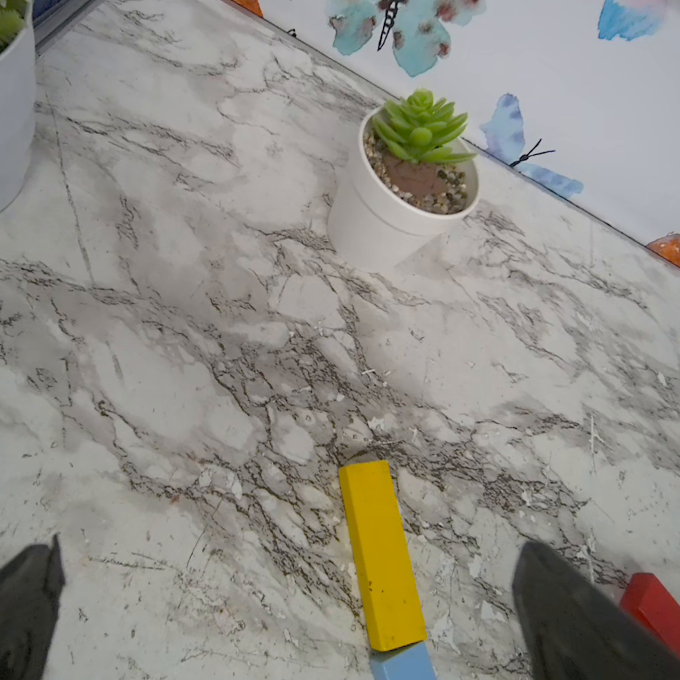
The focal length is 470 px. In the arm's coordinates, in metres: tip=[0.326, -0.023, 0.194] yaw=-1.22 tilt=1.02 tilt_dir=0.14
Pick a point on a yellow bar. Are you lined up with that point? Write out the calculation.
Yellow bar: at (382, 553)
Where the gripper would land if lowered straight down: (167, 571)
Gap right in the image ≈ 0.120 m
Gap up in the image ≈ 0.008 m
Image right, in the arm's axes = (cos(yaw), sin(yaw)) = (cos(-1.22), sin(-1.22)) = (0.344, -0.939)
Image up, in the arm's axes = (-sin(yaw), cos(yaw)) = (0.939, 0.344)
Move = gap right * image right + gap up * image up = 0.120 * (0.344, -0.939) + 0.008 * (0.939, 0.344) = (0.049, -0.110) m
Goal = tip + move = (0.326, -0.023) + (0.049, -0.110) = (0.375, -0.133) m
Length of the move = sqrt(0.049^2 + (-0.110)^2) = 0.120 m
Lined up (within 0.02 m)? 0.120 >= 0.02, so no
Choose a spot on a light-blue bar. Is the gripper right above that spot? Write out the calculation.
Light-blue bar: at (405, 676)
Where the gripper would land if lowered straight down: (167, 571)
Gap right in the image ≈ 0.127 m
Gap up in the image ≈ -0.046 m
Image right, in the arm's axes = (cos(yaw), sin(yaw)) = (cos(-1.22), sin(-1.22)) = (0.344, -0.939)
Image up, in the arm's axes = (-sin(yaw), cos(yaw)) = (0.939, 0.344)
Move = gap right * image right + gap up * image up = 0.127 * (0.344, -0.939) + (-0.046) * (0.939, 0.344) = (0.000, -0.135) m
Goal = tip + move = (0.326, -0.023) + (0.000, -0.135) = (0.326, -0.158) m
Length of the move = sqrt(0.000^2 + (-0.135)^2) = 0.135 m
Lined up (within 0.02 m)? 0.135 >= 0.02, so no
